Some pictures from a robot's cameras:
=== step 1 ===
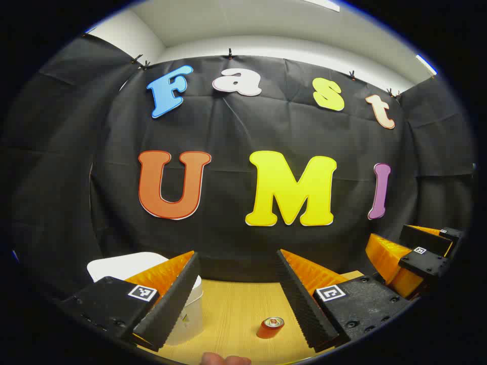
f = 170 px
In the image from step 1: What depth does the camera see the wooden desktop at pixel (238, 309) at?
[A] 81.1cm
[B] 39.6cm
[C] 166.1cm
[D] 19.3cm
[B]
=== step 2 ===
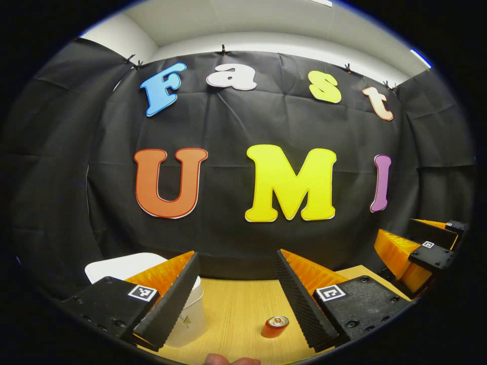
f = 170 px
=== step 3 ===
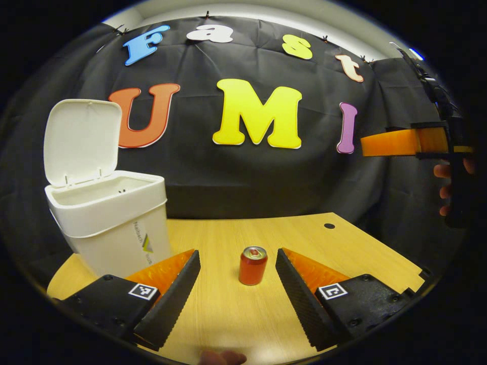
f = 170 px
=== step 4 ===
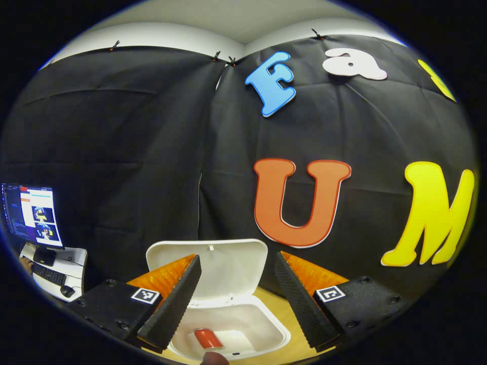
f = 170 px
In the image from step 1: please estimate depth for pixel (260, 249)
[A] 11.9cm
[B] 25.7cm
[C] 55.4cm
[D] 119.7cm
[C]
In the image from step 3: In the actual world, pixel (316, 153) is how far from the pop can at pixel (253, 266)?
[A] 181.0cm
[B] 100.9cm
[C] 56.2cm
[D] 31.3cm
[C]
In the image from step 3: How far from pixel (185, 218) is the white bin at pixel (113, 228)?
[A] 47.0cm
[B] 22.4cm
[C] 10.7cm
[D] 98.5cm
[A]
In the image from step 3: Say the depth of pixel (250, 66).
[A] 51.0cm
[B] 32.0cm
[A]
